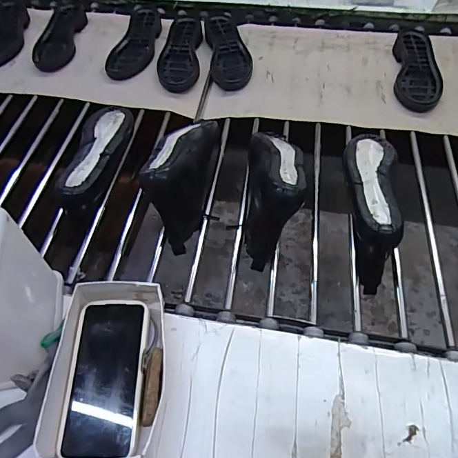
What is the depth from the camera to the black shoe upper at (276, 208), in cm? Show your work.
Edge pixels: (267, 132), (260, 271)
Physical span across the view ≈ 21.6 cm
Apparent span = √((267 − 260)² + (271 − 132)²) = 139 px
Focal length ≈ 410 px
Depth = focal length × physical span / apparent span = 410 × 21.6 / 139 = 63.7 cm
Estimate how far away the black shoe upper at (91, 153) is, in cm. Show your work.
Edge pixels: (118, 107), (69, 210)
Physical span across the view ≈ 19.9 cm
Apparent span = √((118 − 69)² + (210 − 107)²) = 114 px
Depth = focal length × physical span / apparent span = 410 × 19.9 / 114 = 71.6 cm
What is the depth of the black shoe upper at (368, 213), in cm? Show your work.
Edge pixels: (360, 134), (374, 294)
Physical span across the view ≈ 25.5 cm
Apparent span = √((374 − 360)² + (294 − 134)²) = 161 px
Depth = focal length × physical span / apparent span = 410 × 25.5 / 161 = 64.9 cm
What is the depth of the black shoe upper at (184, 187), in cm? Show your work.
Edge pixels: (206, 120), (174, 255)
Physical span across the view ≈ 22.3 cm
Apparent span = √((206 − 174)² + (255 − 120)²) = 139 px
Depth = focal length × physical span / apparent span = 410 × 22.3 / 139 = 65.8 cm
